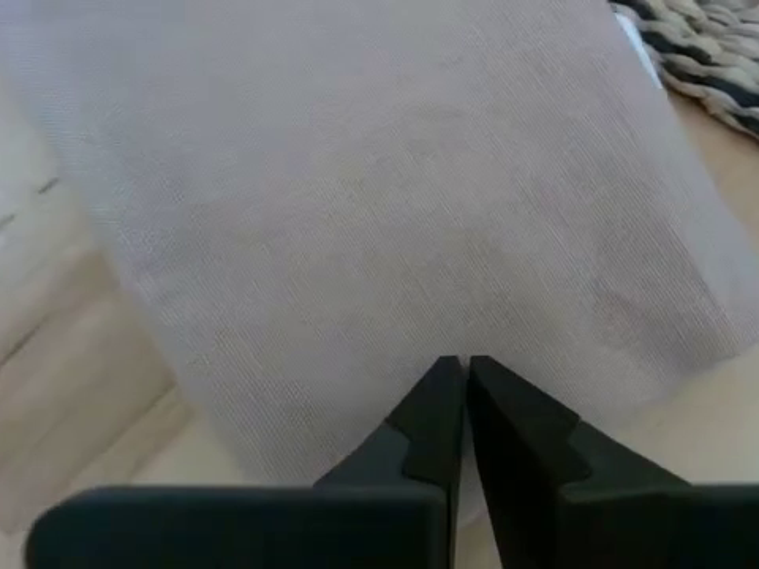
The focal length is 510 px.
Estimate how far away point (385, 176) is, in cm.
11.2
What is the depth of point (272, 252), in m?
0.109
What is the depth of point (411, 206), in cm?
11.2
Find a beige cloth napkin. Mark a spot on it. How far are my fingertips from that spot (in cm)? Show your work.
Where the fingertips would meet: pixel (465, 378), depth ≈ 11.0 cm
Beige cloth napkin: pixel (391, 180), depth ≈ 11.2 cm
Ahead = object depth − fingertip depth = 11.2 − 11.0 = 0.2 cm
Right of the fingertips ≈ -1.6 cm
Down from the fingertips ≈ -4.3 cm
Straight-line distance = √(ahead² + right² + down²) = √(0.2² + (-1.6)² + (-4.3)²) = 4.6 cm
